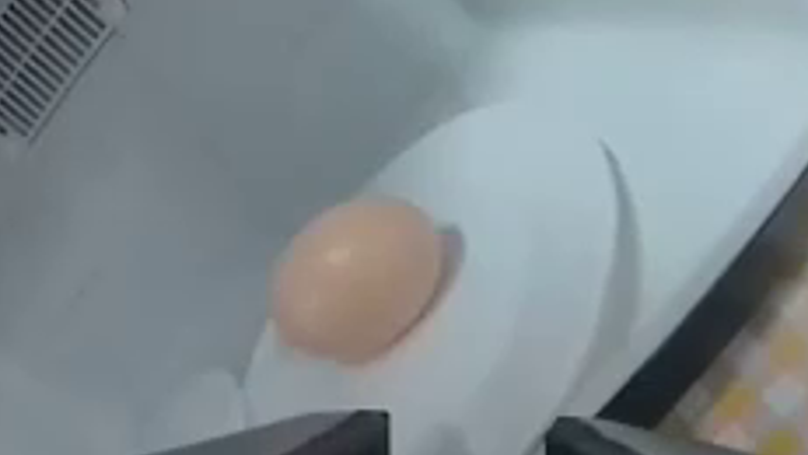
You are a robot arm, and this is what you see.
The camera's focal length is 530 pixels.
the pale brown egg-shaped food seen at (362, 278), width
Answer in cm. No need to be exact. 4 centimetres
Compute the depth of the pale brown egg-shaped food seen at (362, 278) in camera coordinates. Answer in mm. 140 millimetres
